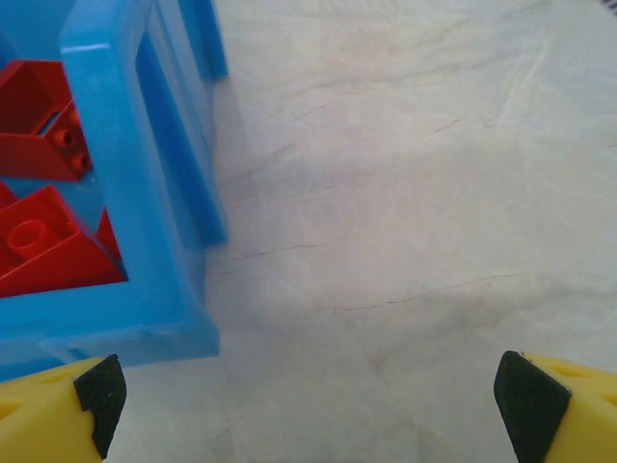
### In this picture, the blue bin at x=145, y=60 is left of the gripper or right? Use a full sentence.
The side of the gripper that the blue bin at x=145, y=60 is on is the left.

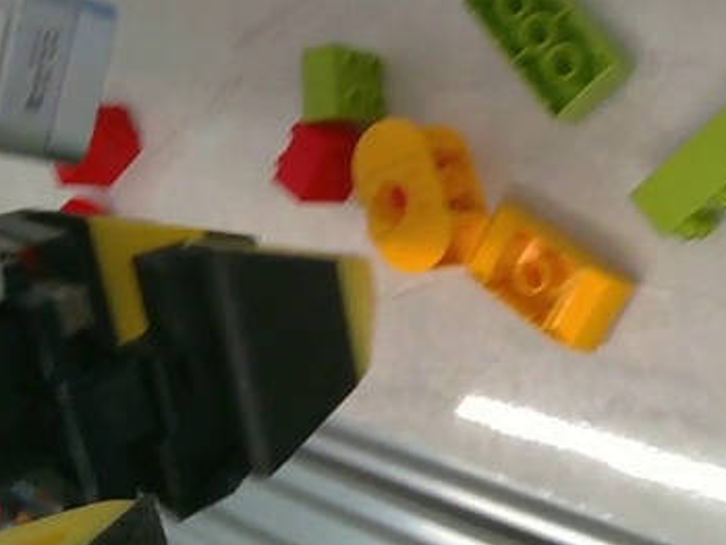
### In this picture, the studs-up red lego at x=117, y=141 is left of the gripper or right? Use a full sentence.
The side of the gripper that the studs-up red lego at x=117, y=141 is on is the left.

